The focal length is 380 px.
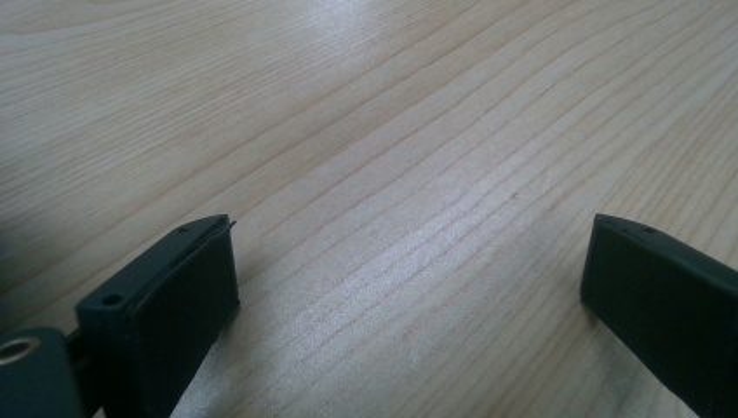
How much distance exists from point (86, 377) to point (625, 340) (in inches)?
3.75

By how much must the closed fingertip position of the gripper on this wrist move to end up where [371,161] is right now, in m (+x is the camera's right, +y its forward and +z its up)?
(-0.009, 0.003, 0.022)

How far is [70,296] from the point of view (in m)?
0.098

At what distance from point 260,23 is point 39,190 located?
9.3 centimetres

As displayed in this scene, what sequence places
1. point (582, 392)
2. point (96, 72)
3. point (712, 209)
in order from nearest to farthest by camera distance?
point (582, 392)
point (712, 209)
point (96, 72)

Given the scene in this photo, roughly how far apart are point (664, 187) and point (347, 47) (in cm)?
11.4

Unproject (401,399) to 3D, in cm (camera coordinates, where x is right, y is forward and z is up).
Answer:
(0.7, 8.7, -4.4)

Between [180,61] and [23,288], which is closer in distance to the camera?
[23,288]

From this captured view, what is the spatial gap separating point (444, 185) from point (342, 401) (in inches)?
2.54

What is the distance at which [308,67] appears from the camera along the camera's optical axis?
5.31 inches

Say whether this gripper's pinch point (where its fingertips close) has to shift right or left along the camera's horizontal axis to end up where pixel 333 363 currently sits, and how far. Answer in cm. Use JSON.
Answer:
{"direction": "left", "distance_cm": 1.8}

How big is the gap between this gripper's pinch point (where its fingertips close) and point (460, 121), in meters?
0.043

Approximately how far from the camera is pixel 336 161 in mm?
117

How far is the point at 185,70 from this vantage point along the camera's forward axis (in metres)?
0.134

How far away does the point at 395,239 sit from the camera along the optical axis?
105 mm

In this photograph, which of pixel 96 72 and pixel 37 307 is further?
pixel 96 72

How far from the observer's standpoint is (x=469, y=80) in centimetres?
13.2

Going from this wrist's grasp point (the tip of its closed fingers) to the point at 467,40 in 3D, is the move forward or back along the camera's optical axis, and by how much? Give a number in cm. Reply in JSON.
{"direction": "forward", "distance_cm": 2.8}

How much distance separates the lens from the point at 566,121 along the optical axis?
4.89 inches

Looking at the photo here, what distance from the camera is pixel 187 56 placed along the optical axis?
13.7cm

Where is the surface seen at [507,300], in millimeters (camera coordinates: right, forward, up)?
(36, 98, -24)

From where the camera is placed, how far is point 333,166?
4.57 inches

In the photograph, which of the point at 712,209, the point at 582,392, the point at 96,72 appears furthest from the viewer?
the point at 96,72

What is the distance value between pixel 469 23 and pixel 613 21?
0.057m

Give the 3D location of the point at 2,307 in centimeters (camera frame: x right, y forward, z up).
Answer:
(-9.4, 9.7, -2.5)

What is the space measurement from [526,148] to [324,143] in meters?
0.064

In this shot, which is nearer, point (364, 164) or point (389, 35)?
point (364, 164)
